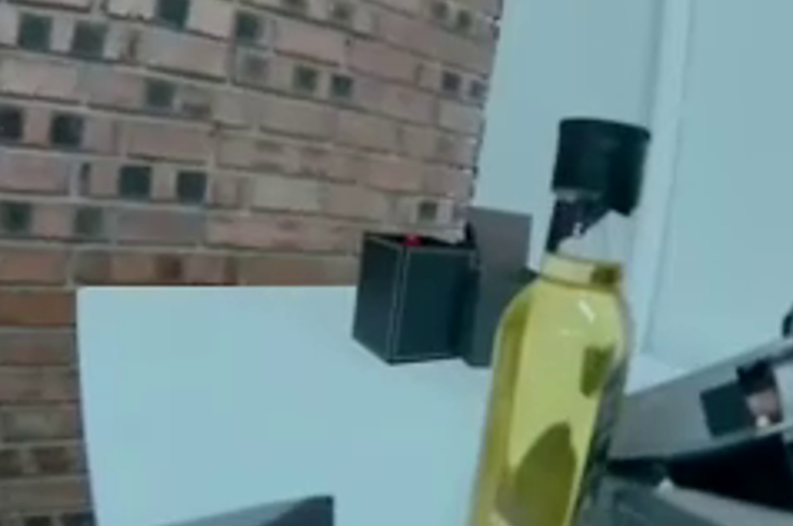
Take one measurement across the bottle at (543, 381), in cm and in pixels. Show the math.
Physical size ≈ 4.1 cm
Opposite edges: (495, 373), (620, 394)
Size in the image = √((620 − 495)² + (394 − 373)²) = 127 px
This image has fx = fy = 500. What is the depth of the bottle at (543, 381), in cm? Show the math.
Distance = focal length × physical size ÷ size in the image = 500 × 4.1 ÷ 127 = 16.1 cm
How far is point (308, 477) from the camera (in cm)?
26.7
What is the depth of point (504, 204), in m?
0.888
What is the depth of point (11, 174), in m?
0.506
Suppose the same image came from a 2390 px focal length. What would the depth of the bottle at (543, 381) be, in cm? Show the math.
Distance = focal length × physical size ÷ size in the image = 2390 × 4.1 ÷ 127 = 77.2 cm
